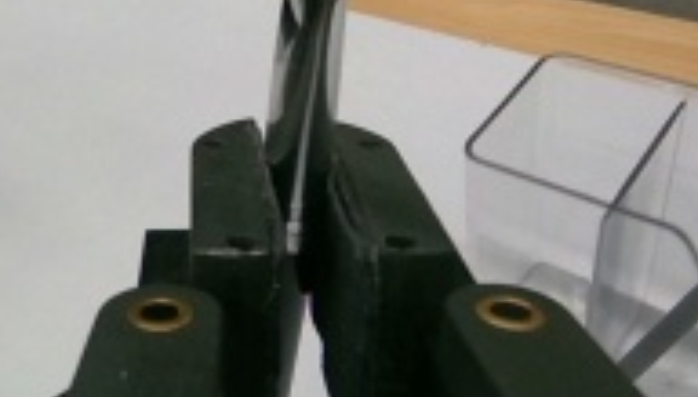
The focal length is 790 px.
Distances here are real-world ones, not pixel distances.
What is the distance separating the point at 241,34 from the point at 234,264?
43.6 centimetres

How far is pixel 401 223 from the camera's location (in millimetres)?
85

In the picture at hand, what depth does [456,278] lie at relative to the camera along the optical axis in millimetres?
82

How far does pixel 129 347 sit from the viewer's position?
6.5 cm

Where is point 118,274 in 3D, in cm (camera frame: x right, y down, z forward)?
(-10.6, 3.5, 35.4)

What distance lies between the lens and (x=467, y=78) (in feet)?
1.436

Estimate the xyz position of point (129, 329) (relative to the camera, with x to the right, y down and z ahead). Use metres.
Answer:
(-0.019, 0.011, 0.067)

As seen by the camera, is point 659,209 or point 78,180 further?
point 78,180

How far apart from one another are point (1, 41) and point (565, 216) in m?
0.437

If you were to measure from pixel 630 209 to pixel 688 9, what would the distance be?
148.9 centimetres

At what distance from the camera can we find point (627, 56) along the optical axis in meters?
0.467

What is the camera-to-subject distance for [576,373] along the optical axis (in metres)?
0.067

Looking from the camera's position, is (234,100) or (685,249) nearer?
(685,249)

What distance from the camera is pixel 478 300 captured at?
0.076 metres

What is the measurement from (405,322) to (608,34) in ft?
1.451

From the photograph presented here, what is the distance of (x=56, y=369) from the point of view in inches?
12.52

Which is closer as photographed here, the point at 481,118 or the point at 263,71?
the point at 481,118
